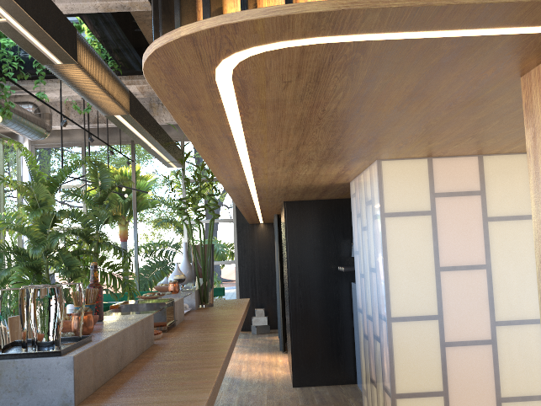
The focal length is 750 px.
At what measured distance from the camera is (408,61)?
2.22 m

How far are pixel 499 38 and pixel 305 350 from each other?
21.4ft

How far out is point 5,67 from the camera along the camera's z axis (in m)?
9.95

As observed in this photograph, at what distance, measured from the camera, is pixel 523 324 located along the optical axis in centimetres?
466

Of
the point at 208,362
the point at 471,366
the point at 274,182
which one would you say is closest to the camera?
the point at 208,362

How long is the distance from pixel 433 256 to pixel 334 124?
5.68 feet

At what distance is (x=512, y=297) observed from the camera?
4.67m

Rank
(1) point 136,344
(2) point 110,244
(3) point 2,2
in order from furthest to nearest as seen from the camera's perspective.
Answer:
1. (2) point 110,244
2. (1) point 136,344
3. (3) point 2,2

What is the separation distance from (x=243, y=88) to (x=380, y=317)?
2.80 metres

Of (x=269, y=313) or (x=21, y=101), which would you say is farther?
(x=269, y=313)

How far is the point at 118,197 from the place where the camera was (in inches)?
578

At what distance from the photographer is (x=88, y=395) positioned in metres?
2.45

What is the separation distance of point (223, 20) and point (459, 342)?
3416 mm

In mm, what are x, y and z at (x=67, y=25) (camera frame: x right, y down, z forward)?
(-818, -715, 3009)

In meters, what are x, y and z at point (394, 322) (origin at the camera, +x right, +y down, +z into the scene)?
(0.77, 0.74, 4.66)

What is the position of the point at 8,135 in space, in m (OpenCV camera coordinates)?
(-4.76, -1.24, 13.65)

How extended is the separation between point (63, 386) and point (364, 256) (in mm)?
3558

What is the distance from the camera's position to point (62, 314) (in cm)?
237

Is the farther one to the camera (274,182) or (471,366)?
(274,182)

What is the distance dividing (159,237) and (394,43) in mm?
12902

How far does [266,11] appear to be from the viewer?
173 centimetres

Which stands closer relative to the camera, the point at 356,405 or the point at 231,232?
the point at 356,405

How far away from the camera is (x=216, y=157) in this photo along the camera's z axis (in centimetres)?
424
